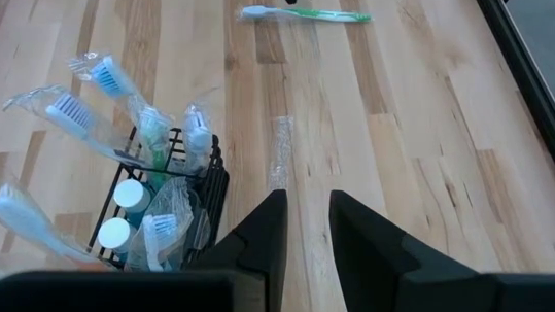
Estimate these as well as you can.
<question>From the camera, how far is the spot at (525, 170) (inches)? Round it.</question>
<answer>16in</answer>
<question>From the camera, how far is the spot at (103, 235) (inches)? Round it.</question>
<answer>10in</answer>
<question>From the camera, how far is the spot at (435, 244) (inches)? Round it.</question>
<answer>14in</answer>
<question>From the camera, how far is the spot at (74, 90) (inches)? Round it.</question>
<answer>16in</answer>
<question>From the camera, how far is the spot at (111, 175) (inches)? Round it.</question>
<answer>14in</answer>
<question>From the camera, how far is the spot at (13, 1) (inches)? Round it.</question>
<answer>18in</answer>
